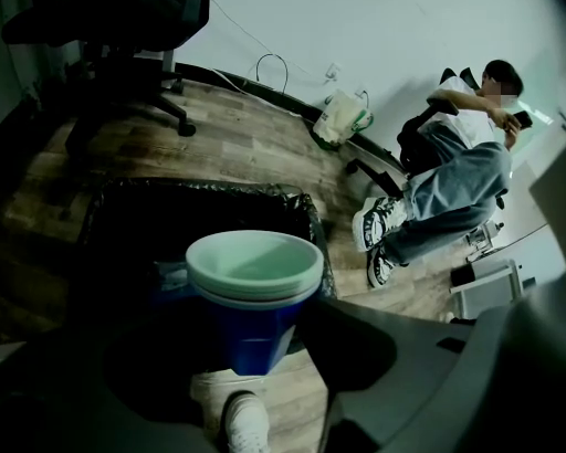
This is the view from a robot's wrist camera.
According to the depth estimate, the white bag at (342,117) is 811 mm from the camera.
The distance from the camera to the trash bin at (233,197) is 192 mm.
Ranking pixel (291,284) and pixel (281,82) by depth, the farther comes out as pixel (281,82).
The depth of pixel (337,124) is 840 mm.
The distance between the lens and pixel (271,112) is 876 mm.
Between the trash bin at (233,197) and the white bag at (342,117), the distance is 925 mm.
